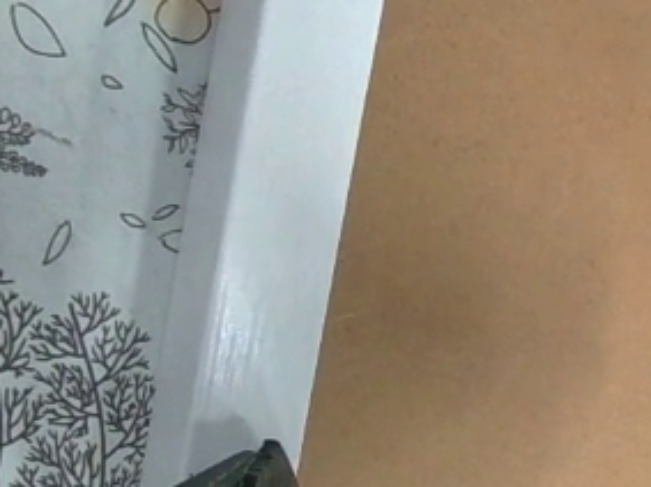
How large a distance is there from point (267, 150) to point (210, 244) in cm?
1.8

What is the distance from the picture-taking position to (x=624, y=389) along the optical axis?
0.189 metres

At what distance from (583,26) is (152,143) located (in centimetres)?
7.7

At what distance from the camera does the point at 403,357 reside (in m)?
0.174

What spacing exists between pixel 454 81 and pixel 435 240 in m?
0.027

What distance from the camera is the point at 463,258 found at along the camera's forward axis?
6.92 inches

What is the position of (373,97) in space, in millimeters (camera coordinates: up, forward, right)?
(24, 168, 9)

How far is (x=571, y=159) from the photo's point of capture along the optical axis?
7.11 inches

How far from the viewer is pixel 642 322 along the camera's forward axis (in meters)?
0.189

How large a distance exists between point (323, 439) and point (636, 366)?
0.212 feet

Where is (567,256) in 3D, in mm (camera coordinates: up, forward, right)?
(-2, 182, 45)

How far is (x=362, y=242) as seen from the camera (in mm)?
170

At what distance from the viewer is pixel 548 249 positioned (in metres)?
0.181

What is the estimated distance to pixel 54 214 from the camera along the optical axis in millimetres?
170

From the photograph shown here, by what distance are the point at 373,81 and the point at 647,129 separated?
2.19 inches

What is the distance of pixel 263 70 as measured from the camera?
0.163 meters

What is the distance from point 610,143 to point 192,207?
7.6cm

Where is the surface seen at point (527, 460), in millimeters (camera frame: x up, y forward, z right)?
(-41, 184, 38)
